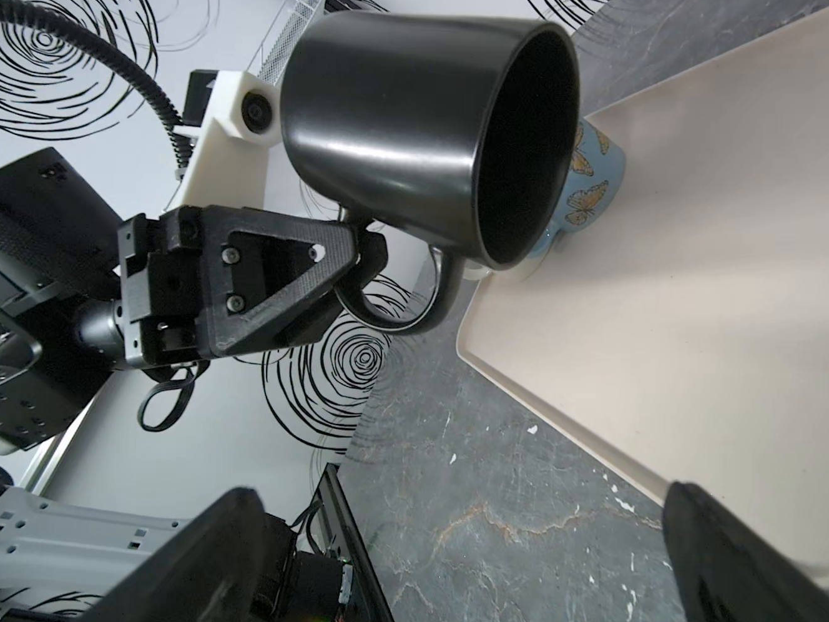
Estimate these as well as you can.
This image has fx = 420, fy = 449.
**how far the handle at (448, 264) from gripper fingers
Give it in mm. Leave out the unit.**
87

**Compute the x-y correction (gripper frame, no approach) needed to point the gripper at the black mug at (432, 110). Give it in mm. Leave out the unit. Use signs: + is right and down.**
(-8, -69)

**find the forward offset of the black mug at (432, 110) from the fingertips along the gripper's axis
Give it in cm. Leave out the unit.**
8.2

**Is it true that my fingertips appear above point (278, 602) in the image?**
yes

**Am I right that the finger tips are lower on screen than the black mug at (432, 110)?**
yes

